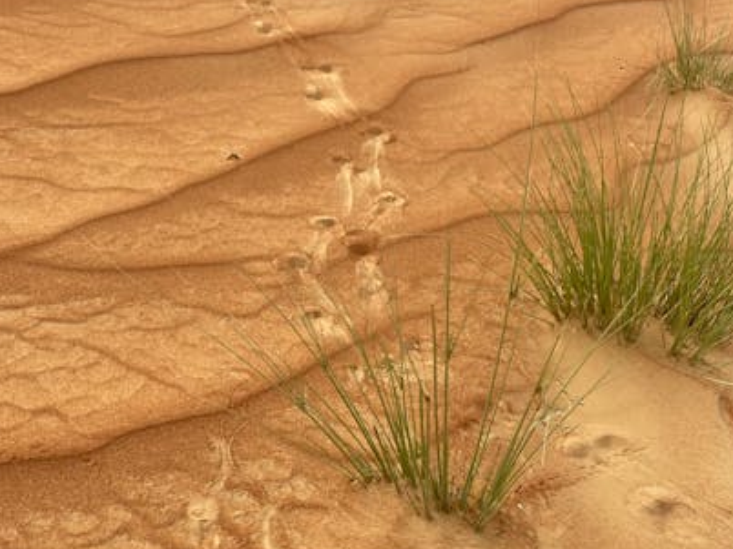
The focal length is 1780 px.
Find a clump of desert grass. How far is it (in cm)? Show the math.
Location: (422, 407)
Endpoints: (254, 349), (546, 447)
Apparent size = √((546 - 254)² + (447 - 349)²) = 308 px
Real size ≈ 38.0 cm
Distance from the camera = focal length · real size / apparent size = 1780 · 38.0 / 308 = 219.6 cm
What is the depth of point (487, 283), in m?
2.47
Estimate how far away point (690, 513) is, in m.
2.13
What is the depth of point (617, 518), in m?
2.12
